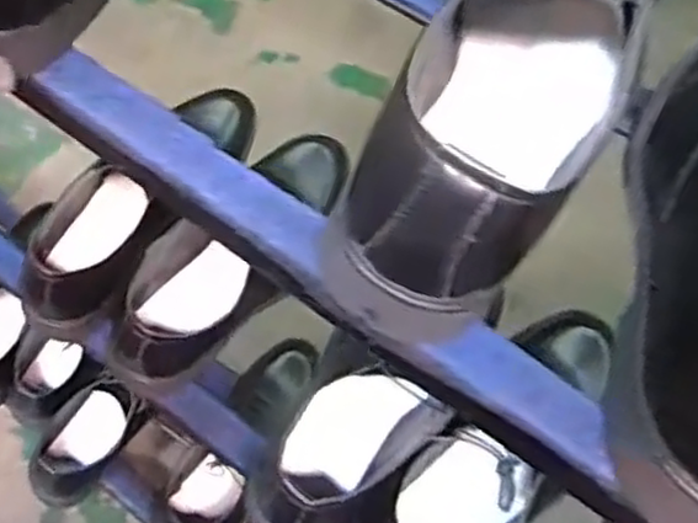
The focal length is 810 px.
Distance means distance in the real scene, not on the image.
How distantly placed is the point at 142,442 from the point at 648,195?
76.5cm

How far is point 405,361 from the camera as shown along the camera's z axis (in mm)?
361

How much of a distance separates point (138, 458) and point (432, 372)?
29.08 inches

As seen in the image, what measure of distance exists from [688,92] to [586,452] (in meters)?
0.18

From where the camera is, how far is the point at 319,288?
14.26 inches

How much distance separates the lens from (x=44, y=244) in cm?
60.1

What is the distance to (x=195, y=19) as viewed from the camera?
1.38m

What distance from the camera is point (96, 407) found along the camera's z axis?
3.189 ft

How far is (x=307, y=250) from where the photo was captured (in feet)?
1.20

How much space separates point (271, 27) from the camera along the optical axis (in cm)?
140.5

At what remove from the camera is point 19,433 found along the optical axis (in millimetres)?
950

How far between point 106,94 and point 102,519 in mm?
704

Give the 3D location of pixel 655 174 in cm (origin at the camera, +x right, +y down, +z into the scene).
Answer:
(12.5, -3.9, 39.8)

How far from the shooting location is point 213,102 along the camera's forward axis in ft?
2.39

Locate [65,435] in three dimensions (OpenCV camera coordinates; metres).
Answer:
(-0.329, 0.205, 0.915)

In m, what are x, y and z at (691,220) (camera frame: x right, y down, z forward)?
(0.123, -0.017, 0.353)
